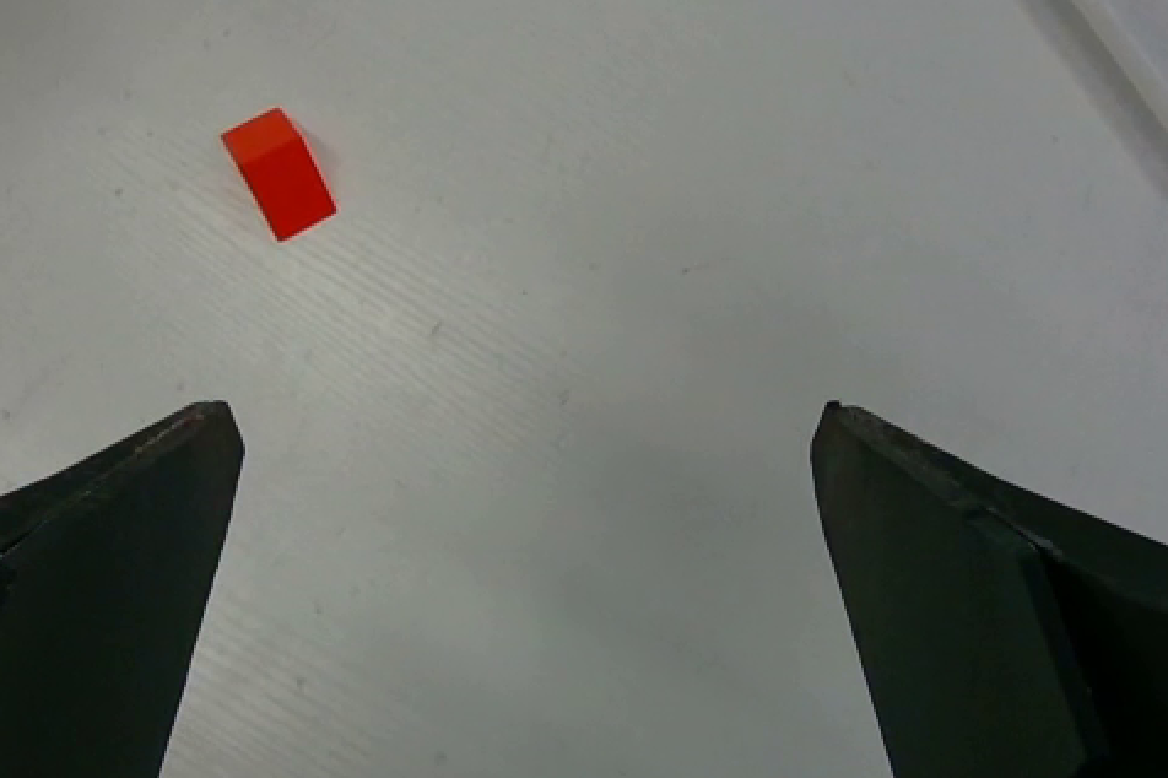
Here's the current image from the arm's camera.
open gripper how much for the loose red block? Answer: Approx. 2.5 cm
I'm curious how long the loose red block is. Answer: Approx. 4.7 cm
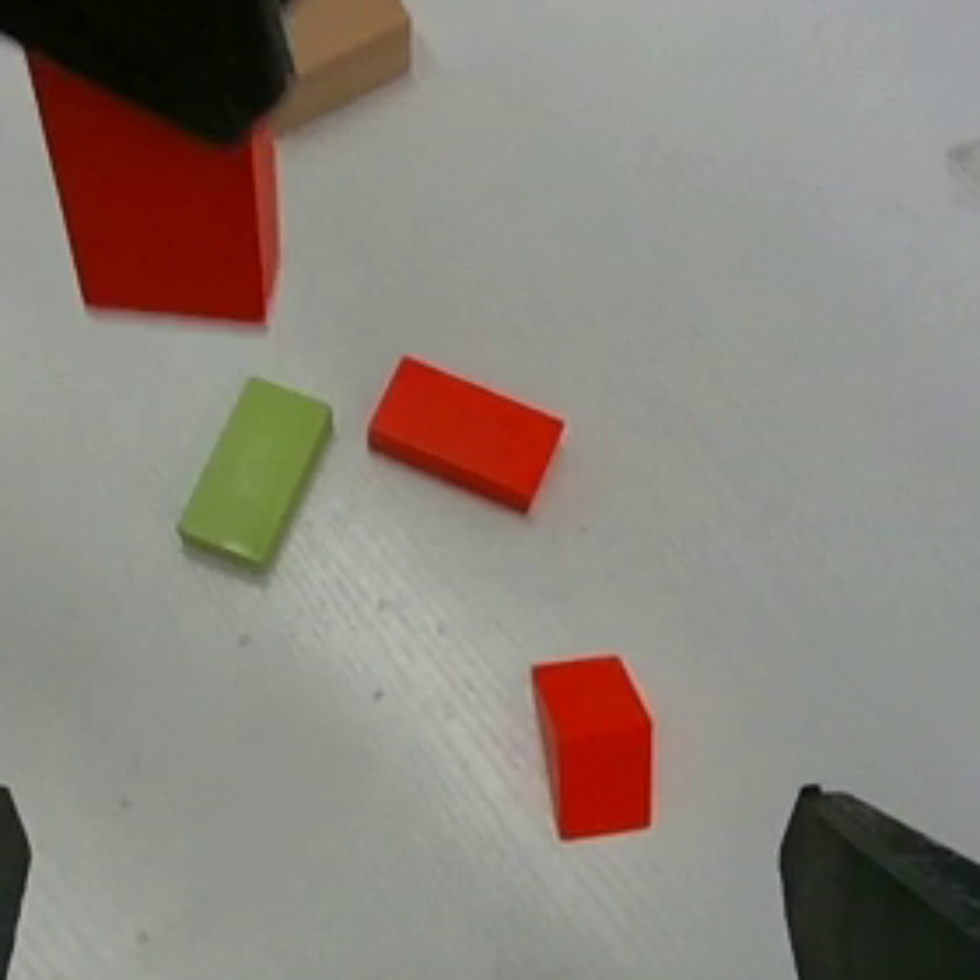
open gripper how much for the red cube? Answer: Approx. 2.8 cm
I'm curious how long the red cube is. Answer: Approx. 4.7 cm
